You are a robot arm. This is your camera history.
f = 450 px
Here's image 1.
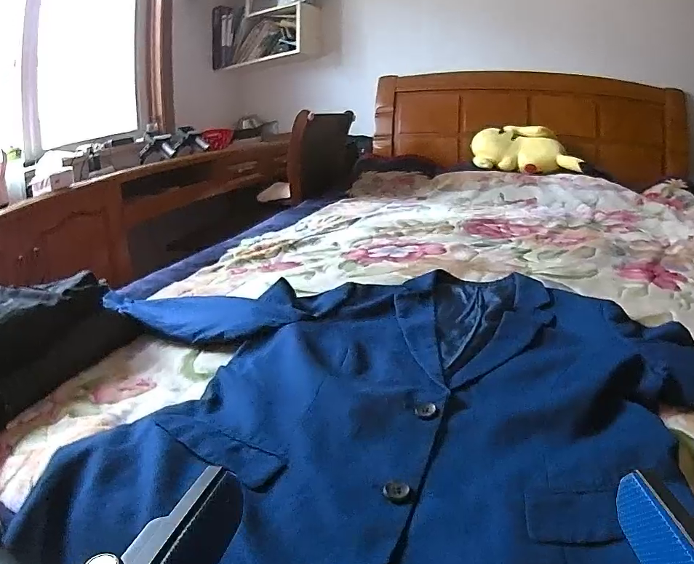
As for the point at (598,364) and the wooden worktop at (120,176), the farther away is the wooden worktop at (120,176).
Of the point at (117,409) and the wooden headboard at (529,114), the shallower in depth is the point at (117,409).
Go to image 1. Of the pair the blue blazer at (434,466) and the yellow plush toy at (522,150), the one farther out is the yellow plush toy.
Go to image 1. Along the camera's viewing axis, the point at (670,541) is 6.1 cm out.
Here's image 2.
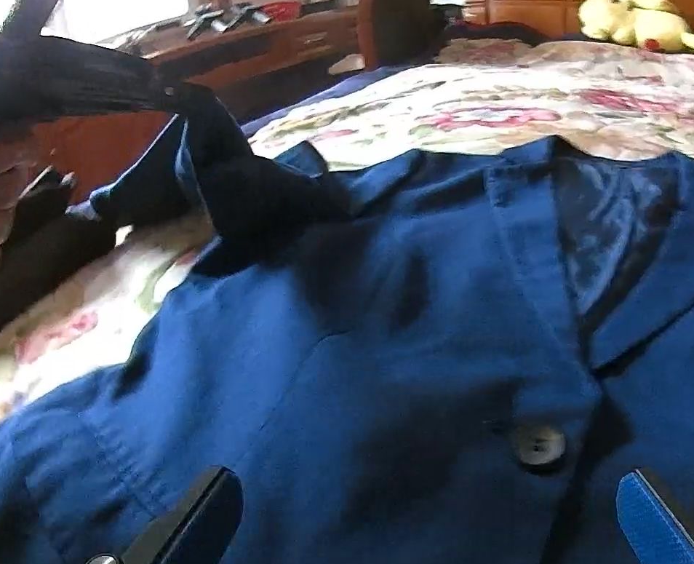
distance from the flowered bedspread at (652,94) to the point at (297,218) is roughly 91.2 cm
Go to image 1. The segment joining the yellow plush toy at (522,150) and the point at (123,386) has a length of 164.4 cm.
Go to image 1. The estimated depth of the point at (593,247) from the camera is 82.2 cm.
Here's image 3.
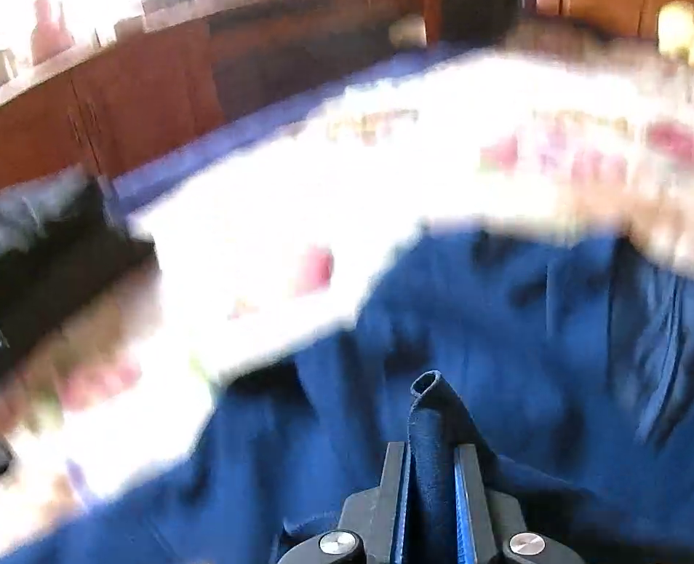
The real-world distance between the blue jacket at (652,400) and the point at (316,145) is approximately 52.0 cm.
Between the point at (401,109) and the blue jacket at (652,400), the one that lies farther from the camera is the point at (401,109).
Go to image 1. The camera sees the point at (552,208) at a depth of 132.1 cm.
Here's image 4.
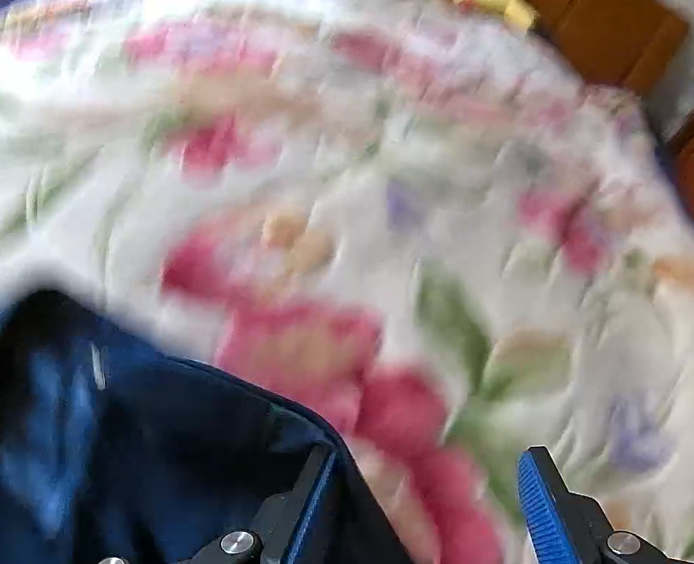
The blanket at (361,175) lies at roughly 42.4 cm from the camera.
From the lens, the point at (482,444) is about 26.5 cm away.
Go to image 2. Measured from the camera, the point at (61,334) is 32.8 cm away.
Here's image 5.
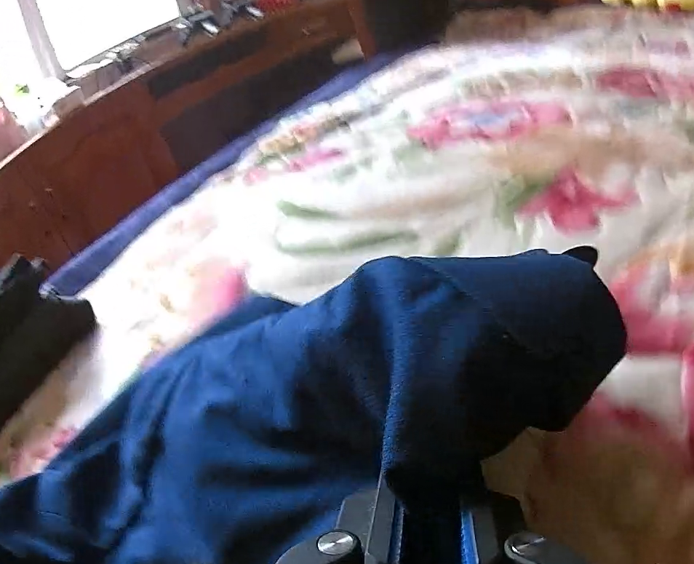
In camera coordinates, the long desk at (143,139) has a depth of 114.5 cm.
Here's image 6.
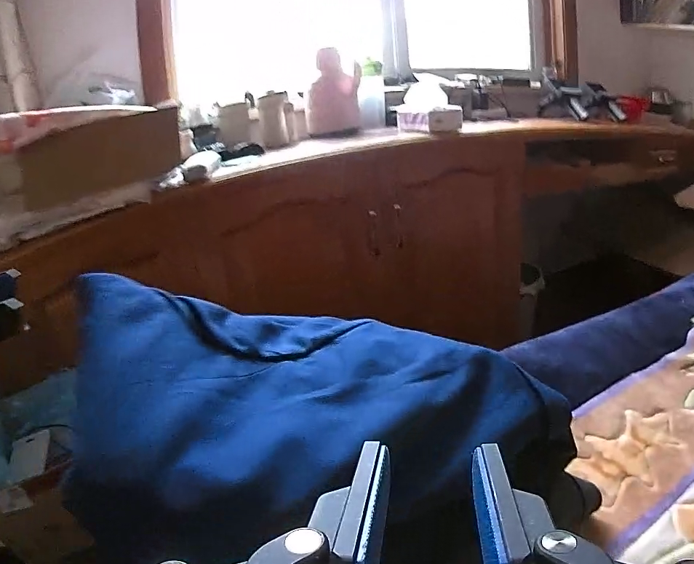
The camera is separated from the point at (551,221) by 130.0 cm.
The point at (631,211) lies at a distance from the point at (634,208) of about 1.3 cm.
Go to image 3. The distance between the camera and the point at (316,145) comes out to 59.8 cm.
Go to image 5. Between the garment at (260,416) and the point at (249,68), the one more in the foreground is the garment at (260,416).
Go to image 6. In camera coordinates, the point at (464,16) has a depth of 143.8 cm.
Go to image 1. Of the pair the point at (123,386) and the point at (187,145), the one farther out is the point at (187,145).
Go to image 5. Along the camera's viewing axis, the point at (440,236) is 31.4 cm out.
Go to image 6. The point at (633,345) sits 46.4 cm from the camera.
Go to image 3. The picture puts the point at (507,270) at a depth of 25.0 cm.
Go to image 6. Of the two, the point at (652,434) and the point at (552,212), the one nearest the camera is the point at (652,434).
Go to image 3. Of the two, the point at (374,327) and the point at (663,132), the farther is the point at (663,132).
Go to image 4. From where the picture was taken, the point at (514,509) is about 23.8 cm away.
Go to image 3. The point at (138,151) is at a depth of 110.5 cm.
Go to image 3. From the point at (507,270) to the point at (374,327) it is 8.7 cm.
